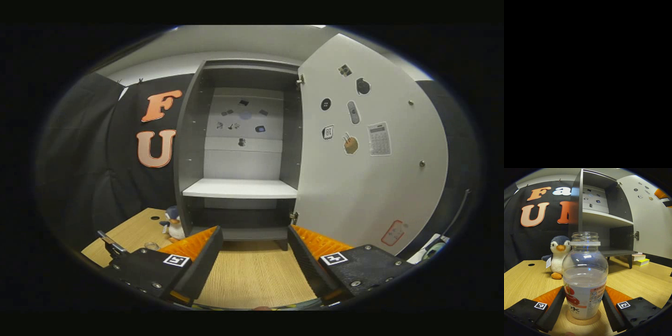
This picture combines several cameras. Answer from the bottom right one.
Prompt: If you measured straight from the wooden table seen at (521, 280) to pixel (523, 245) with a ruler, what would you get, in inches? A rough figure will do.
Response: About 18in apart.

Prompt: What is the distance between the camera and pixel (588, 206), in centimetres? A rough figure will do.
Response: Estimated at 50cm.

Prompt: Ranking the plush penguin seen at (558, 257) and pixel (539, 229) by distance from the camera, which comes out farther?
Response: I'd go with pixel (539, 229).

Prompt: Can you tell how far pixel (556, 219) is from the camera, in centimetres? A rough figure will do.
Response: Estimated at 57cm.

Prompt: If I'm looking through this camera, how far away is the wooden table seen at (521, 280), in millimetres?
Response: It's roughly 228mm from the lens.

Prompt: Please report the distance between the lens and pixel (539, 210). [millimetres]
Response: The camera is 492mm from pixel (539, 210).

